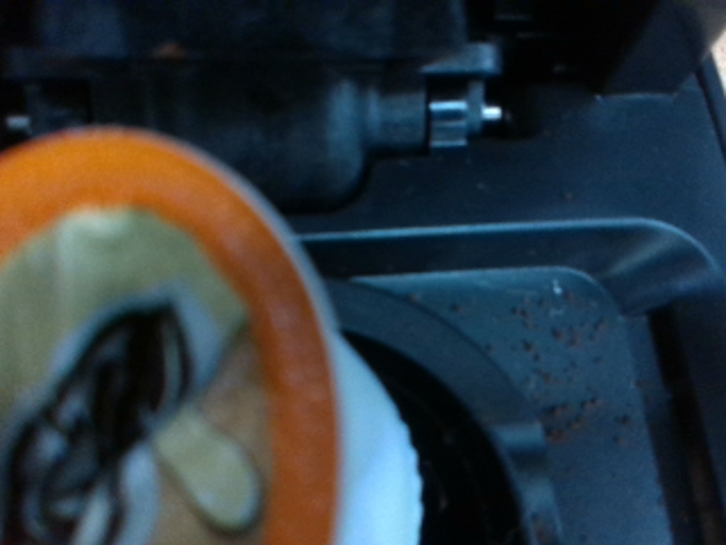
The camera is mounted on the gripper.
[request] Looking at this photo, what's the depth of the spot at (547, 135)? No need to be exact.
[reply] 9 centimeters
[request] Could you estimate how far the spot at (418, 219) is from the camera? No need to be exact.
[reply] 8 centimeters
[request] distance camera the pod chamber at (488, 432)
No need to be exact.
[reply] 7 centimeters
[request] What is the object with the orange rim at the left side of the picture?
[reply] It is a single-serve coffee pod with a printed lid.
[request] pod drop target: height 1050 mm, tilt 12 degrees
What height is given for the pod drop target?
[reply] 1050 mm
[request] Let me know the depth of the spot at (459, 505). No need to be exact.
[reply] 8 centimeters
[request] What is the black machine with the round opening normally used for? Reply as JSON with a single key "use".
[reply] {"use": "brewing coffee from single-serve pods"}
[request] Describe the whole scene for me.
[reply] A blurry close-up shows a round item with a patterned lid held over a black machine. Below it is a dark round opening set into a recessed panel, and small brown specks are scattered on the panel to the right. Dark hinge-like parts with shiny metal pins run along the top.
